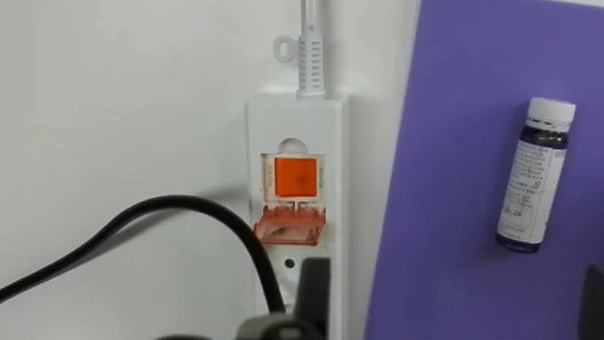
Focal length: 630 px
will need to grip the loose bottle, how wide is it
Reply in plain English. Roughly 24 millimeters.
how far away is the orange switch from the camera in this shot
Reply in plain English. It's roughly 319 millimeters from the lens.
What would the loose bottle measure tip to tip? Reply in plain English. Roughly 78 millimeters at its longest.
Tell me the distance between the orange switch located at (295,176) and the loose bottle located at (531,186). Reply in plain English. Best guess: 119 millimeters.
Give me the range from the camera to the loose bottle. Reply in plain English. 319 millimeters or so.
